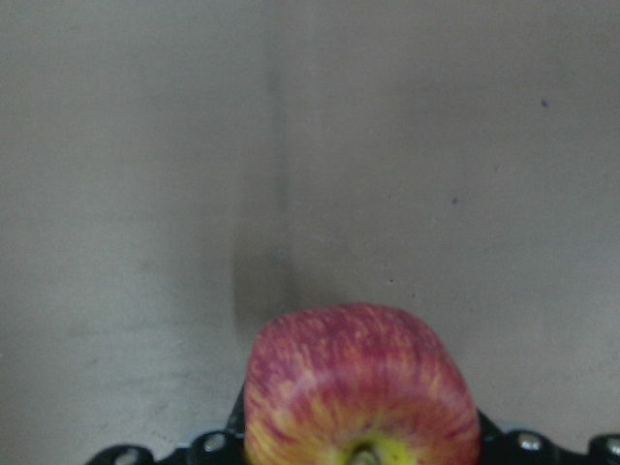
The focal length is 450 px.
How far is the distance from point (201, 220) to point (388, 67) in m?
0.09

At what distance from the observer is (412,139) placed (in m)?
0.16

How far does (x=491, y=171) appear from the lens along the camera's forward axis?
164 millimetres

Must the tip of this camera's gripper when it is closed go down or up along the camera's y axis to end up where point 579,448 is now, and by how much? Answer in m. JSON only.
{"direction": "down", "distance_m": 0.024}

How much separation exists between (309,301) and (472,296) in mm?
60

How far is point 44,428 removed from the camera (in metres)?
0.16

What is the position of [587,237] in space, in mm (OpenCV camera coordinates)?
(103, 1, 167)

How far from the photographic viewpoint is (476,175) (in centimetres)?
16.3

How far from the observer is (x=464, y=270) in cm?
16.5

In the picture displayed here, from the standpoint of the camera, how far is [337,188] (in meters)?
0.16

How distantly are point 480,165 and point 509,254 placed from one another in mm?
35

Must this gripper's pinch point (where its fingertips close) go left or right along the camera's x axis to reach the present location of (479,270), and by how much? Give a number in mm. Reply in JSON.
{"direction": "right", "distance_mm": 50}

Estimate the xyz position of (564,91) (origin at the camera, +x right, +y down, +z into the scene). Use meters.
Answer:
(0.092, -0.052, 0.163)

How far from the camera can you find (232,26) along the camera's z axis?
0.514 ft

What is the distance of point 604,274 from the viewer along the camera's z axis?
16.8cm

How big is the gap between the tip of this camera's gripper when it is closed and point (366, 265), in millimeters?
47

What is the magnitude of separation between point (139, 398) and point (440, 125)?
14.7 cm

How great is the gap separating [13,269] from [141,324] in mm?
49

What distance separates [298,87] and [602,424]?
170 millimetres

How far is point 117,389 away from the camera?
0.16 m

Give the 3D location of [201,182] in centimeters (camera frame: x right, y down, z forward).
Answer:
(-3.9, -1.8, 15.9)

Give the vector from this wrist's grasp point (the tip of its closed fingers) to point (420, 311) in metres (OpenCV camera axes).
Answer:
(0.028, -0.029, 0.005)
